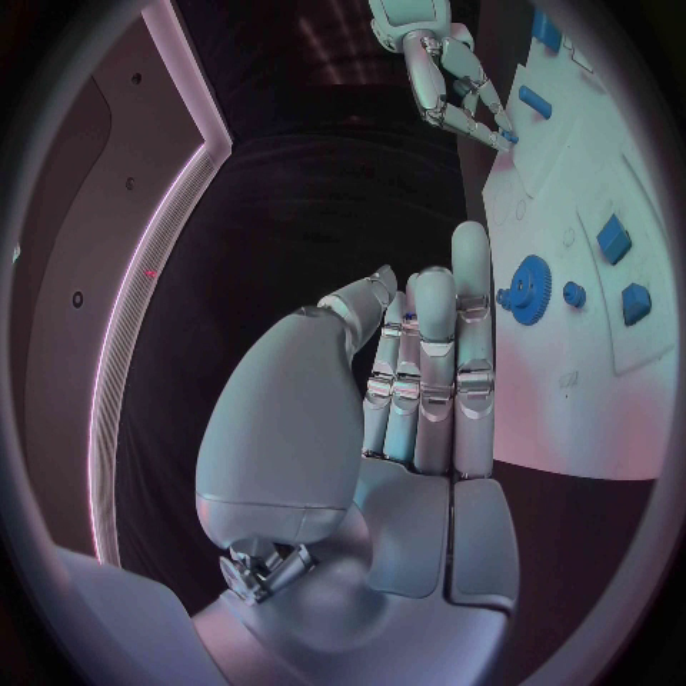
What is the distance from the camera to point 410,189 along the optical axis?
0.80 metres

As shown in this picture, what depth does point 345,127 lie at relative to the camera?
3.254 feet

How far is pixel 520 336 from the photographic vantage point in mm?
163

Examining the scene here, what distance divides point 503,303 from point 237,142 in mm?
1957

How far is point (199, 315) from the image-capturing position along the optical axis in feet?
2.52

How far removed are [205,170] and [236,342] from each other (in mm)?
1201

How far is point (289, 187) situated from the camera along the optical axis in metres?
0.88

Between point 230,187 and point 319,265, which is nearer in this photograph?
point 319,265

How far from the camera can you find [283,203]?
0.86 metres

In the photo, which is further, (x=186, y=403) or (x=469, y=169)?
(x=186, y=403)

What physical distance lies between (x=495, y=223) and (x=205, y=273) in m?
1.14

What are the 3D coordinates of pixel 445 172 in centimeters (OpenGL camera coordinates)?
(54.2, 74.8, -82.3)

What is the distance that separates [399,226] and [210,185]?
1354 millimetres

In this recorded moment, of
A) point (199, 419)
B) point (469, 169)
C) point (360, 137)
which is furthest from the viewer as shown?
point (360, 137)

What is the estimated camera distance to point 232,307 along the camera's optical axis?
75.0 cm

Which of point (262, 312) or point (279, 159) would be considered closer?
point (262, 312)

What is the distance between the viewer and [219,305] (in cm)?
76.4

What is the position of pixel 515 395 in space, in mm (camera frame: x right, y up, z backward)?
(184, -45, -161)

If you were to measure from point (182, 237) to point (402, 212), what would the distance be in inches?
52.45

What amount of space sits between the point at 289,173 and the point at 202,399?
1.03 meters

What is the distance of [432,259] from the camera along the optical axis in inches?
27.18

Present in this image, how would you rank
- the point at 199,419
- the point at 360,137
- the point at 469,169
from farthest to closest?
the point at 360,137 > the point at 199,419 > the point at 469,169

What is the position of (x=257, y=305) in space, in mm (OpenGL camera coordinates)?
(-354, 124, -734)
